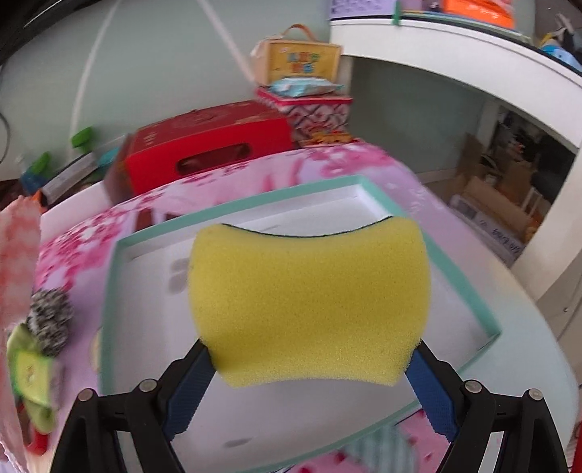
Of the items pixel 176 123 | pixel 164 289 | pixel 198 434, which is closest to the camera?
pixel 198 434

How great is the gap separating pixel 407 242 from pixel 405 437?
134 mm

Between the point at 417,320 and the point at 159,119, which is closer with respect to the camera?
the point at 417,320

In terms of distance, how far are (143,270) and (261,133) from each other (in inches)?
13.78

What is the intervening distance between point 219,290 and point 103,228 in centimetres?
31.3

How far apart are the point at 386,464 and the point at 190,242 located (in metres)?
0.265

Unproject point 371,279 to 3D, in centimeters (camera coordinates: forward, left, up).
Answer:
(8.6, -2.9, -1.5)

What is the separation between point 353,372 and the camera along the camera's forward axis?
0.092 metres

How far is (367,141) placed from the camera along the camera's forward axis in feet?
3.022

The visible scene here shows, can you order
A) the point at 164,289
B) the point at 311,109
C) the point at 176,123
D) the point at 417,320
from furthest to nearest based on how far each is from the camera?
the point at 311,109 → the point at 176,123 → the point at 164,289 → the point at 417,320

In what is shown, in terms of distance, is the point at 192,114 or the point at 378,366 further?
the point at 192,114

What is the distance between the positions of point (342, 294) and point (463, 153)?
162.0cm

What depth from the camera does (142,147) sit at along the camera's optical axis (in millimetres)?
393

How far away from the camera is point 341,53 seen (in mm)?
530

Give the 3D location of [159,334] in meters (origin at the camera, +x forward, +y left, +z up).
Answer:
(0.175, 0.113, -0.078)

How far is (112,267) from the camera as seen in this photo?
199mm

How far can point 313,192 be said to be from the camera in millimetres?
279

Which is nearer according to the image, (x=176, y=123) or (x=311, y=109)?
(x=176, y=123)

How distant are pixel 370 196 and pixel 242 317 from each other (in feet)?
0.752

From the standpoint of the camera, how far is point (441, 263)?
189 mm

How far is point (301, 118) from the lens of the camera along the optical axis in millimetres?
539

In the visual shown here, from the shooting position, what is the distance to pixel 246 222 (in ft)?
0.875

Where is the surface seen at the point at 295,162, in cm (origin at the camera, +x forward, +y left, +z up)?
(37.4, -0.6, 11.6)
